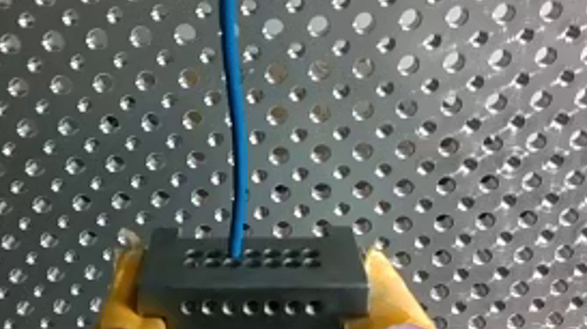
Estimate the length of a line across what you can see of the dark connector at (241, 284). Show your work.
Real size: about 4.2 cm
Endpoints: (138, 286), (366, 283)
Size in pixels = sqrt((366 - 138)^2 + (286 - 283)^2) = 228 px
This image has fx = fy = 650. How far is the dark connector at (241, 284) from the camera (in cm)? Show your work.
Depth = focal length * real size / size in pixels = 650 * 4.2 / 228 = 12.0 cm
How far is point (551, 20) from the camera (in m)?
0.285
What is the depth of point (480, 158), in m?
0.310
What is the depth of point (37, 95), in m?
0.305
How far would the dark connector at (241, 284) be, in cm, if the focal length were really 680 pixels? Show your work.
Depth = focal length * real size / size in pixels = 680 * 4.2 / 228 = 12.5 cm
